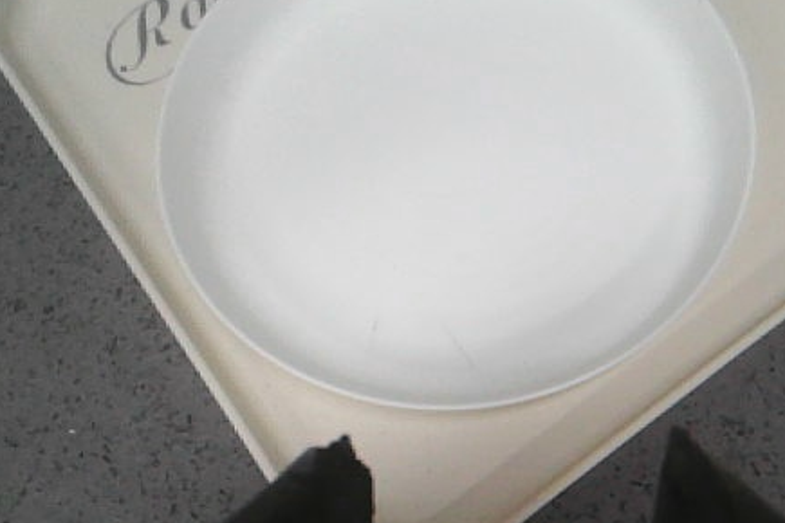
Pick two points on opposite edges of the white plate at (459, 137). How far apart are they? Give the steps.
Actual span ≈ 18.2 cm
Edge pixels: (159, 162), (749, 162)
Apparent span = 749 − 159 = 590 px
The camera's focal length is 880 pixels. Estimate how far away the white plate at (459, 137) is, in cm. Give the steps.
Depth = focal length × actual span / apparent span = 880 × 18.2 / 590 = 27.1 cm
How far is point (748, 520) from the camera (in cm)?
9.6
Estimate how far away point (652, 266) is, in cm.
27.4
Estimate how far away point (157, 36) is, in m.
0.32
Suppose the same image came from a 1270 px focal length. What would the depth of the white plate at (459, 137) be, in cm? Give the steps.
Depth = focal length × actual span / apparent span = 1270 × 18.2 / 590 = 39.2 cm
